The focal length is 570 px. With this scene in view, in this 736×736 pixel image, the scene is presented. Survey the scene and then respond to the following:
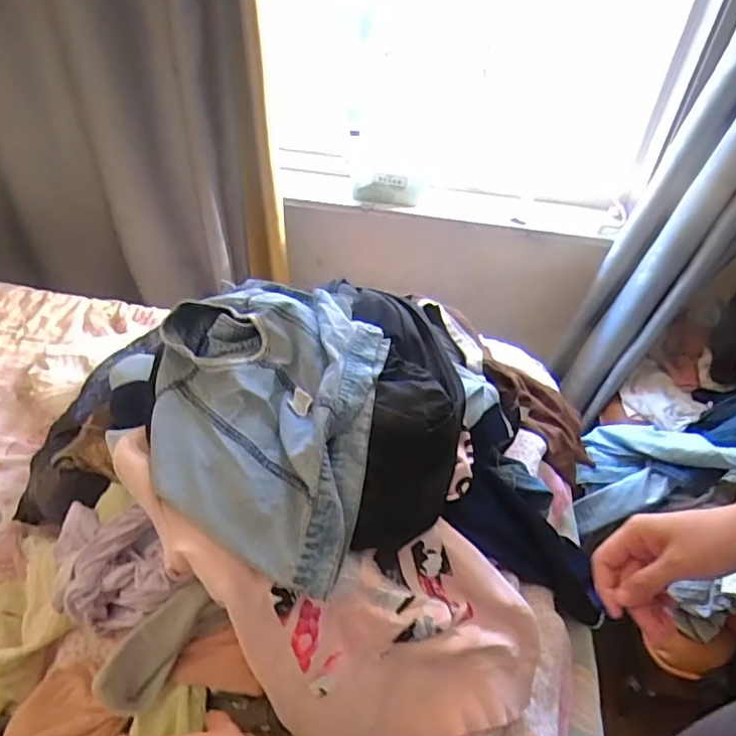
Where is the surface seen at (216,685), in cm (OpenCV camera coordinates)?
(-15.2, 31.8, 57.3)

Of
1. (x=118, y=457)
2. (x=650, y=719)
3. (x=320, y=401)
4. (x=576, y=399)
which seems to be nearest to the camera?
(x=320, y=401)

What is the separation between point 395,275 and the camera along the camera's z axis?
5.842 feet

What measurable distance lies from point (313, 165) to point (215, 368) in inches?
45.55

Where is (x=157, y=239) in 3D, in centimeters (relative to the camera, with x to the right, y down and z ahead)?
(-54.7, -33.5, 148.3)

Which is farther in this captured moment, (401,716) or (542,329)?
(542,329)

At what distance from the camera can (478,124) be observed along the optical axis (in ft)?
4.44

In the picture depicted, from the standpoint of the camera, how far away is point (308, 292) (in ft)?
2.64

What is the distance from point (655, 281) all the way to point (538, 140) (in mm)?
472

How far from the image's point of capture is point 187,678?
0.58 meters

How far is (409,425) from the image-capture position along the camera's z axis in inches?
24.70

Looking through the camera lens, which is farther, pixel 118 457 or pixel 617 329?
pixel 617 329

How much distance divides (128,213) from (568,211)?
1.22 m

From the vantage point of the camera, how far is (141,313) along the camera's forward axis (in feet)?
4.38

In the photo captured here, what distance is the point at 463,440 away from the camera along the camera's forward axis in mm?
713

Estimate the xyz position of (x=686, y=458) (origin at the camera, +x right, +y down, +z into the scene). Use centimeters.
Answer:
(64.7, 18.4, 116.0)

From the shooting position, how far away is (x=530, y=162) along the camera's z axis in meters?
1.53

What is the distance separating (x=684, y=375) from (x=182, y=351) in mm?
1321

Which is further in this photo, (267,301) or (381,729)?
(267,301)

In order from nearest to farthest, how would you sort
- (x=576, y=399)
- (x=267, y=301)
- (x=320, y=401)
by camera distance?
1. (x=320, y=401)
2. (x=267, y=301)
3. (x=576, y=399)

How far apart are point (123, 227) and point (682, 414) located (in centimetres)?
145.6

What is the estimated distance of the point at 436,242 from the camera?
154.7 centimetres

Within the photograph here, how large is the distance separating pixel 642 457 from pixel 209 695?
98.3 cm
